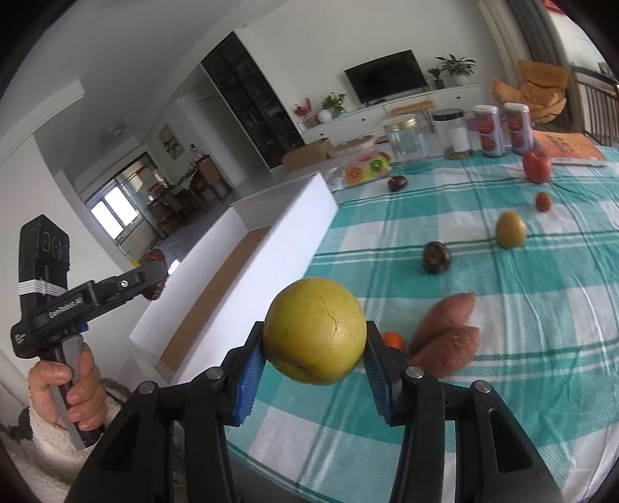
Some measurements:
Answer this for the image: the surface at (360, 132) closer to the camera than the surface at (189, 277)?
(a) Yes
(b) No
b
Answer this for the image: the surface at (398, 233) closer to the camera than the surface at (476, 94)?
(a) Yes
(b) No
a
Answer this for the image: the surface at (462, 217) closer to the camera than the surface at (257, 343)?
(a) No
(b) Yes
a
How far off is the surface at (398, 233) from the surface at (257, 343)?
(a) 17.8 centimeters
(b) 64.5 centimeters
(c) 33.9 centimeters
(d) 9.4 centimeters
c
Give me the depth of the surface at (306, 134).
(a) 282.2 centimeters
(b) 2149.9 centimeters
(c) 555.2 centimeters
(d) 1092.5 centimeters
a
